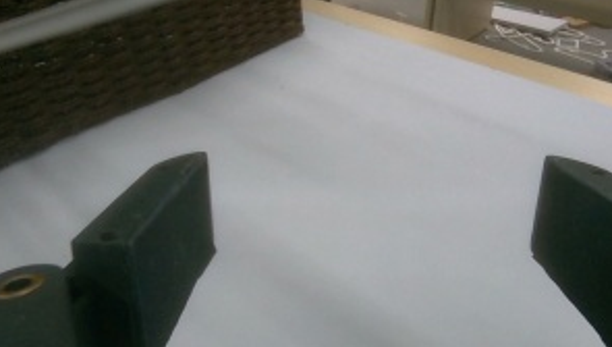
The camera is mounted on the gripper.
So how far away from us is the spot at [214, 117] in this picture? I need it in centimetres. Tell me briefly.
I'd estimate 40.3 centimetres.
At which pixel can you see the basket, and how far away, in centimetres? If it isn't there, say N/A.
[102, 55], 37.1 centimetres
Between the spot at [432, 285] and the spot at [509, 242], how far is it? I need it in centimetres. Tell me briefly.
About 6.3 centimetres, straight-line.
